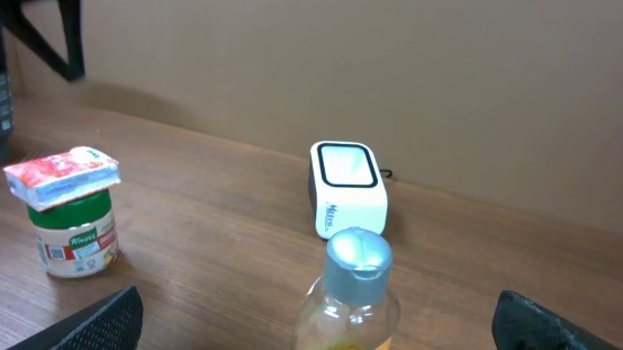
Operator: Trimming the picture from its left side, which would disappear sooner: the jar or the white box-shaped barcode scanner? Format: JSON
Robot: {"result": "the jar"}
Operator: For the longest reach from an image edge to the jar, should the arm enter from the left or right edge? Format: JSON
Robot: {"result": "right"}
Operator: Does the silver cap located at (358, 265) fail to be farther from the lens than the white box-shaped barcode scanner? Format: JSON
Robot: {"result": "yes"}
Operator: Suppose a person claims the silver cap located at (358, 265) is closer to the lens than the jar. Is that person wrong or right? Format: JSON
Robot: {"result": "right"}
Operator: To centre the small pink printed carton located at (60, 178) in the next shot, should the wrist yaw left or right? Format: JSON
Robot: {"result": "left"}
